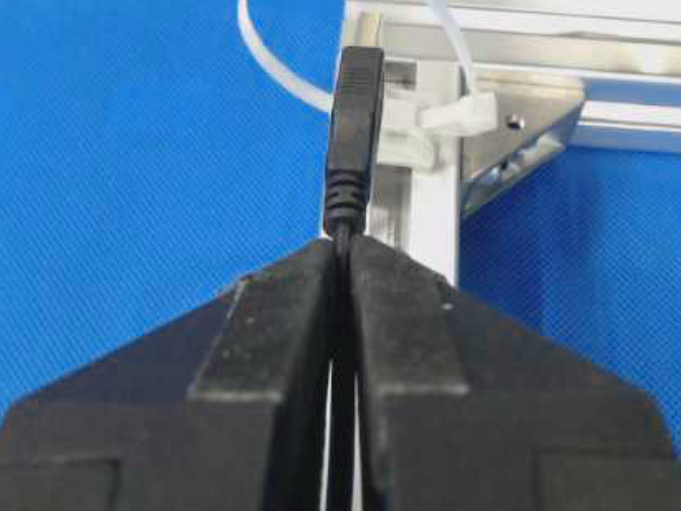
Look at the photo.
Prompt: What's the range from the camera to the point at (51, 66), in metres?
Response: around 0.267 metres

Prompt: i need the depth for the point at (269, 223)
Measure in metres.
Response: around 0.247 metres

Prompt: At what distance from the camera does the point at (274, 233) appear, in metres?
Response: around 0.246 metres

Prompt: Q: distance between the point at (274, 233) and the point at (126, 127), in metres?
Response: around 0.047 metres

Prompt: What's the distance from my viewpoint to the point at (83, 330), in metres?
Response: around 0.233 metres

Prompt: depth of the point at (535, 66)
Measure in metres.
Response: around 0.237 metres

